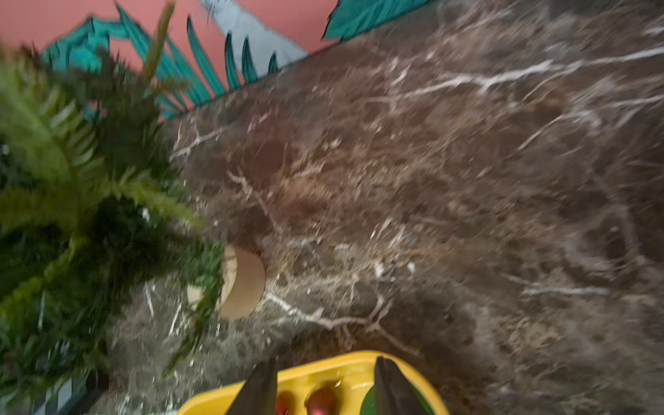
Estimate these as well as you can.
* **the point at (282, 98) depth value:** 17.3 inches
* **camera-to-point at (283, 231) distance:** 13.3 inches
* **measured depth of the point at (600, 261):** 7.9 inches
